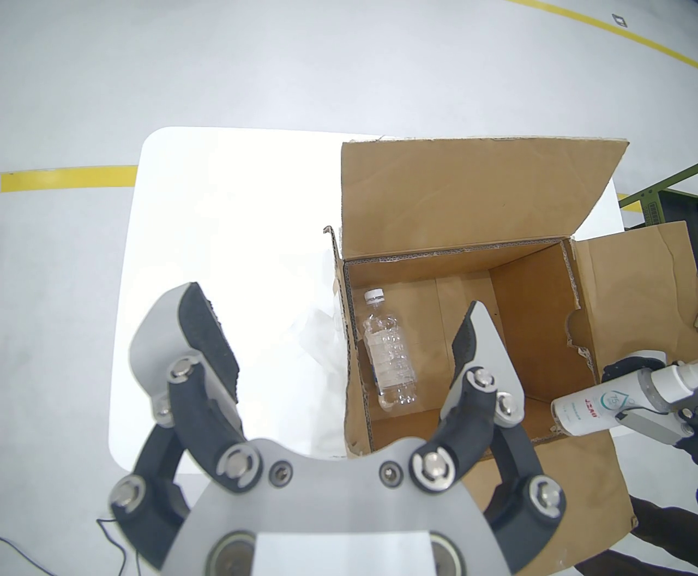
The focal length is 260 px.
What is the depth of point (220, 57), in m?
1.206
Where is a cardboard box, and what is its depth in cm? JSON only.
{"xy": [444, 225], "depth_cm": 28.0}
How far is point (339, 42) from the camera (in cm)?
129.2
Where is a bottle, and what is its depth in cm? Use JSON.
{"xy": [396, 381], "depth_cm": 38.7}
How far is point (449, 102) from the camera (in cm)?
130.1
